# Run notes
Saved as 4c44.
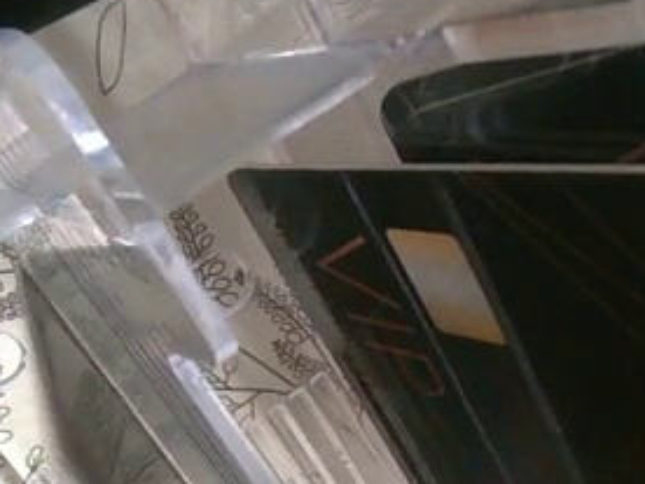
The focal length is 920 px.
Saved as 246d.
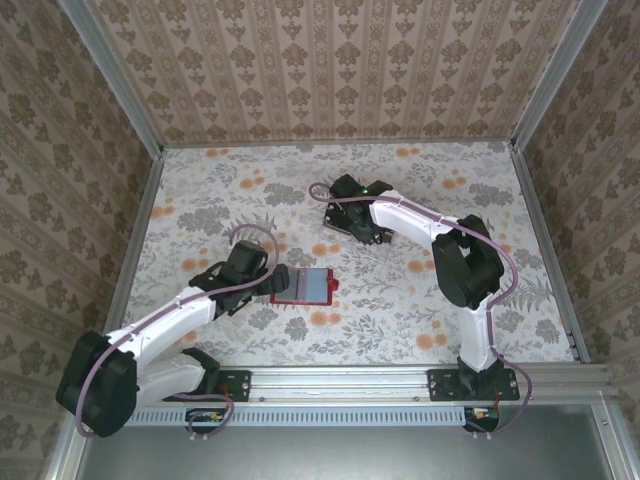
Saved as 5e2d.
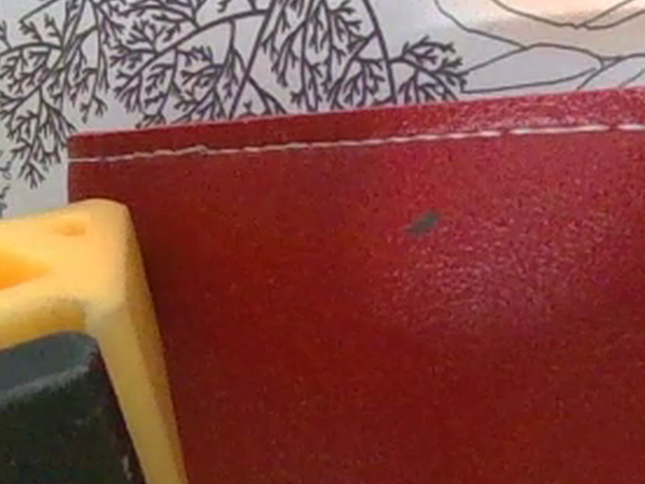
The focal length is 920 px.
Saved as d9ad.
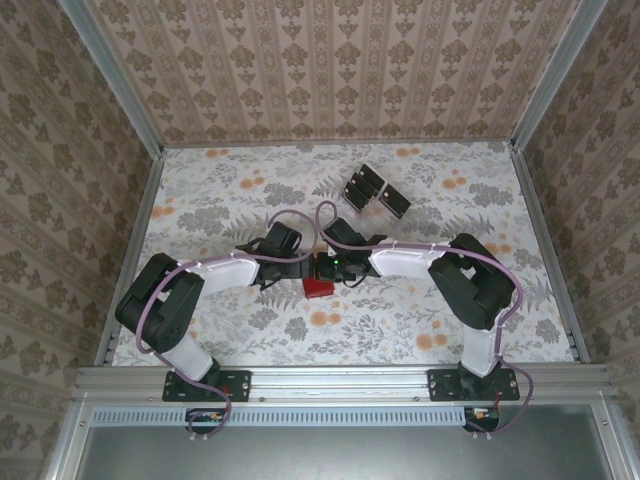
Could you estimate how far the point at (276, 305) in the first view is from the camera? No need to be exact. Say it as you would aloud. Fifteen centimetres.
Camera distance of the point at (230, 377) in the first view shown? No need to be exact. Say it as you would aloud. Fifteen centimetres.
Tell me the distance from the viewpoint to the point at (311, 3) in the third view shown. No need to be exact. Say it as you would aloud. Ten centimetres.
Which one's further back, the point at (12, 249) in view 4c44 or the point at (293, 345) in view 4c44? The point at (293, 345) in view 4c44.
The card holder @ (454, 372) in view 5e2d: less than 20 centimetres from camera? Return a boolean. True
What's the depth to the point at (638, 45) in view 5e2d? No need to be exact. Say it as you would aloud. Nine centimetres.
